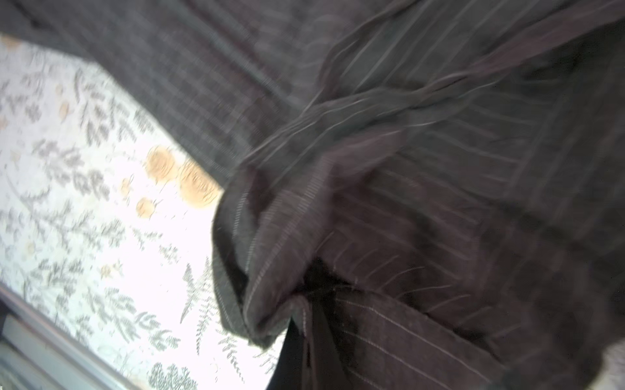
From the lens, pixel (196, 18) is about 17 cm away.
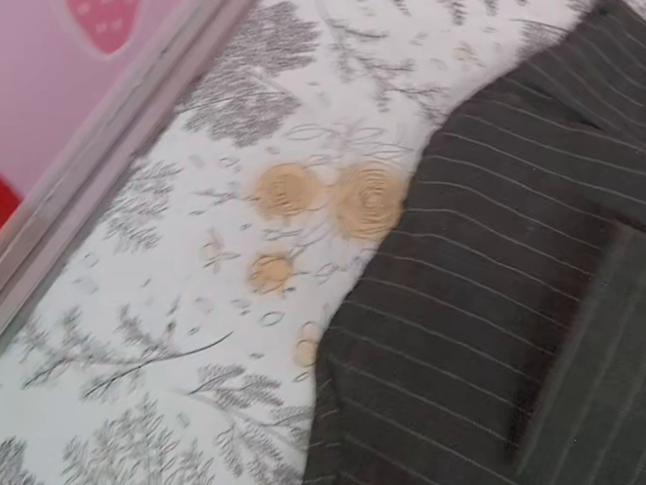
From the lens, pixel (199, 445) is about 26 cm away.
